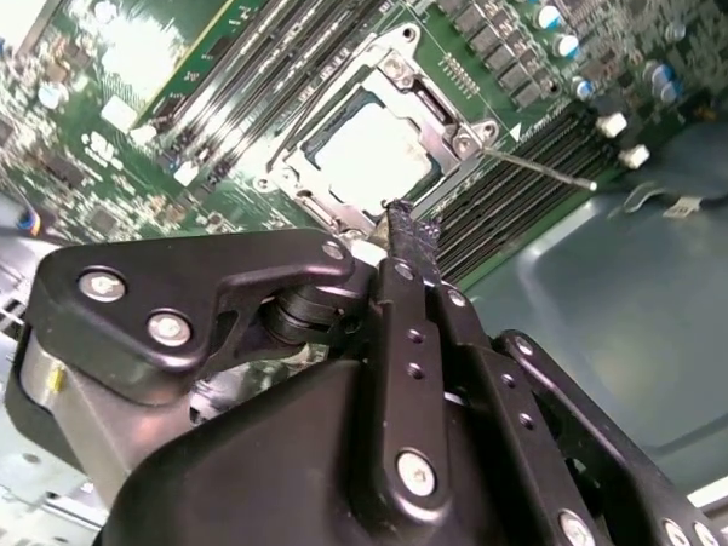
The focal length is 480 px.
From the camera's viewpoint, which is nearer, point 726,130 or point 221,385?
point 726,130

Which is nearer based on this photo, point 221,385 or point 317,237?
point 317,237

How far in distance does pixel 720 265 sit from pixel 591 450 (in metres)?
0.117

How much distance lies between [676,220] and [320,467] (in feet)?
0.638

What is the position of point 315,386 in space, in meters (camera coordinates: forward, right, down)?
(0.079, -0.008, 0.019)

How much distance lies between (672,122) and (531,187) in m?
0.069

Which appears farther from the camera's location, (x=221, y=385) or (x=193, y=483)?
(x=221, y=385)

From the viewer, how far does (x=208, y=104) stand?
0.209 m

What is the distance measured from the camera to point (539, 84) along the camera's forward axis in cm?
20.9

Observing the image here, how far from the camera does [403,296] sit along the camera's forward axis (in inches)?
4.18

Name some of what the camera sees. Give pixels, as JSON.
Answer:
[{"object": "thin wire locking lever", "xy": [539, 167]}]

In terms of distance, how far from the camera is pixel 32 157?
0.225 meters

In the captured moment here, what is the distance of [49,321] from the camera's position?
0.067 meters

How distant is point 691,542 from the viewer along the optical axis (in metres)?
0.078

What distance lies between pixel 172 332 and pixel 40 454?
0.651 ft

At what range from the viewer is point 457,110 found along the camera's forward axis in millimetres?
214

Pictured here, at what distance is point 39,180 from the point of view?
231 mm

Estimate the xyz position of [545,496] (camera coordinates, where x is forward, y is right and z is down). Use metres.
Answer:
(0.068, 0.026, 0.032)
